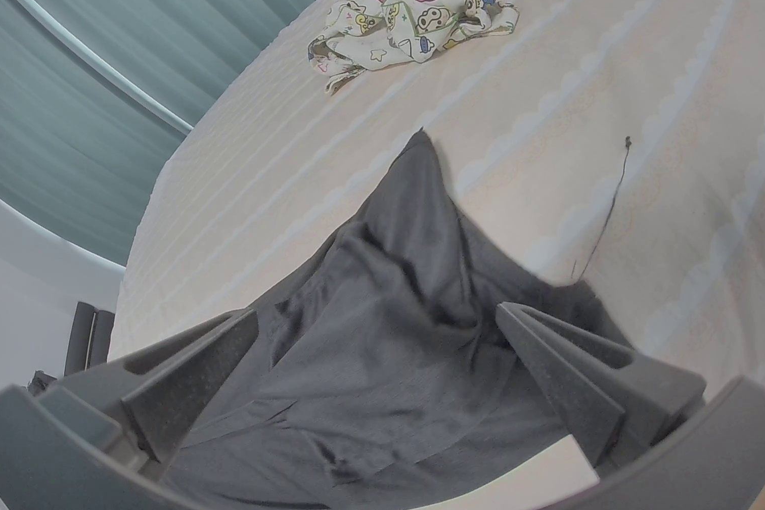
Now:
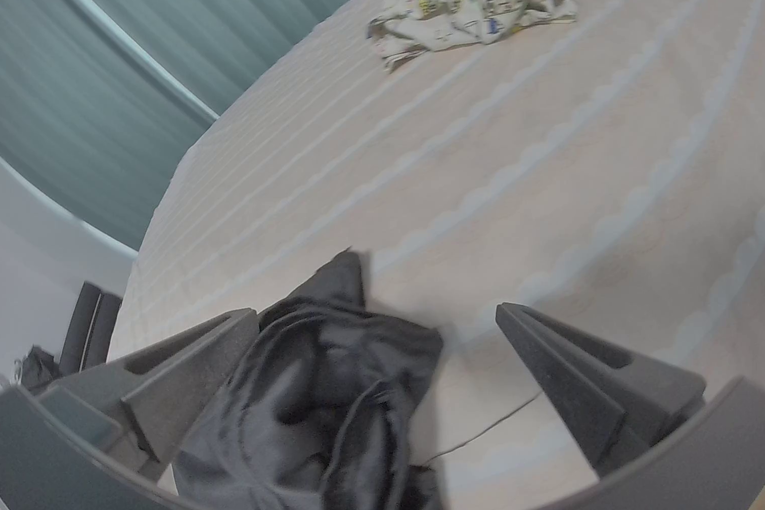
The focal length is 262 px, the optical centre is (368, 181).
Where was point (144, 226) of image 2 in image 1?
[129, 242]
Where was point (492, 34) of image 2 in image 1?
[424, 52]
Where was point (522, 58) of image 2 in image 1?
[450, 80]
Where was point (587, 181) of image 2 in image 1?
[492, 228]
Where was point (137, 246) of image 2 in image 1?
[124, 261]
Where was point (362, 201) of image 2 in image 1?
[297, 235]
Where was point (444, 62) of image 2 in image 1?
[379, 84]
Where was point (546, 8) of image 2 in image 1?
[480, 21]
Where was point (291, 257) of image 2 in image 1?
[242, 286]
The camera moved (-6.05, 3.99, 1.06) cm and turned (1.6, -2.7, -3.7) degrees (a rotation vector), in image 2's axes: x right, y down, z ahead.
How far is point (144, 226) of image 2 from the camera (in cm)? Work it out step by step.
Match in image 1: (129, 242)
Lens distortion: too large to triangulate
Depth by eye ≈ 173.1 cm
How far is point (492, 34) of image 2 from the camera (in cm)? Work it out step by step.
Match in image 1: (424, 52)
Lens distortion: too large to triangulate
Depth by eye ≈ 26.5 cm
